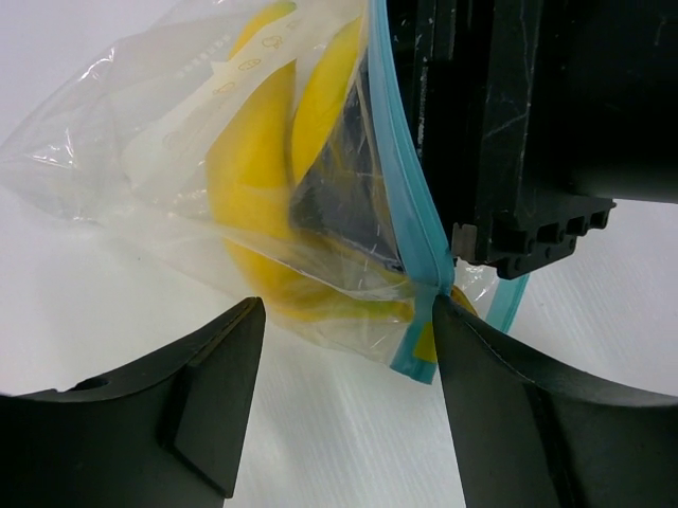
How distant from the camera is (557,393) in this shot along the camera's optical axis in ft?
0.233

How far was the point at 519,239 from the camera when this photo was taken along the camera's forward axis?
95 millimetres

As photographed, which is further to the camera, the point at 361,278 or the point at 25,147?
the point at 25,147

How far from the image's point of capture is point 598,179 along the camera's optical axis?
9.1 cm

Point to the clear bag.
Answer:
[139, 159]

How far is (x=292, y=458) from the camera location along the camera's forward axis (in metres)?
0.228

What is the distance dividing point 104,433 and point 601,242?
29.8 centimetres

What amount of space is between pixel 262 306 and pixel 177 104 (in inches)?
7.74

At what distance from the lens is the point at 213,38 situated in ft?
0.972

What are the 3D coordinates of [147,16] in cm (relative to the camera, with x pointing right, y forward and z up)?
(-14.4, 30.0, 17.5)

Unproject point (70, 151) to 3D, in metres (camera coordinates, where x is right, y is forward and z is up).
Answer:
(-0.179, 0.267, 0.067)

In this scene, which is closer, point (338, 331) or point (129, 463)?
point (129, 463)

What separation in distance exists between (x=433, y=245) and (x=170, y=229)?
0.198m

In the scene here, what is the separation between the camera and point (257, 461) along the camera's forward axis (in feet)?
0.746

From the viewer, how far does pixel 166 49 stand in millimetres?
293

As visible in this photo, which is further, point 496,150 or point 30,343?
point 30,343

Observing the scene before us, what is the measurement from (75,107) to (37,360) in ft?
0.547

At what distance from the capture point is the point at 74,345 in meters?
0.238
